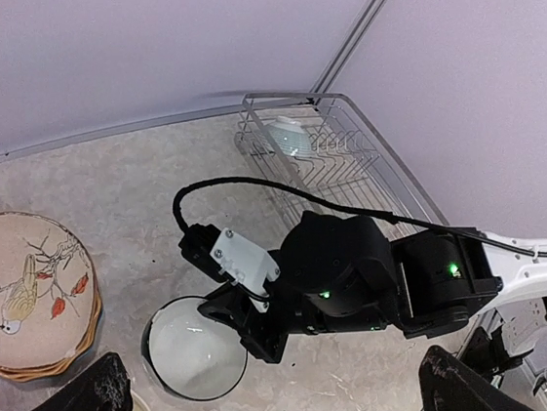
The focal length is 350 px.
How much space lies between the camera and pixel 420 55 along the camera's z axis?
715 mm

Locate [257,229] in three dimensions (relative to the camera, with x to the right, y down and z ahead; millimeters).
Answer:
(-26, 41, 581)

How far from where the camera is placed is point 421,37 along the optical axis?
69.7 centimetres

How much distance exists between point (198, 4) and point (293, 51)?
1.010 feet

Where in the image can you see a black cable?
(277, 187)

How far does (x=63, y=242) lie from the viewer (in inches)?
14.58

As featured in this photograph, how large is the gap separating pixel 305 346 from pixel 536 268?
347 mm

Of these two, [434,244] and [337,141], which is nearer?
[434,244]

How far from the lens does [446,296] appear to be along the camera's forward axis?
22.7 cm

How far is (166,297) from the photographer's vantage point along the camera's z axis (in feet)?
1.46

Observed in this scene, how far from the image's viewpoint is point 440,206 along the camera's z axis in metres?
0.80

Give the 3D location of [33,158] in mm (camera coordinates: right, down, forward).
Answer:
(-391, -76, 465)

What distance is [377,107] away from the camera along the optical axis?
0.85m

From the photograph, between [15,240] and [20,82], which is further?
[20,82]

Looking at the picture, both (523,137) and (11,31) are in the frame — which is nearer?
(11,31)

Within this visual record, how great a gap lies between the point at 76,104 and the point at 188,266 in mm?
333

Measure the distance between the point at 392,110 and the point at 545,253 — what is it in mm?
646

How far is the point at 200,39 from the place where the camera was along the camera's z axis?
1.840ft
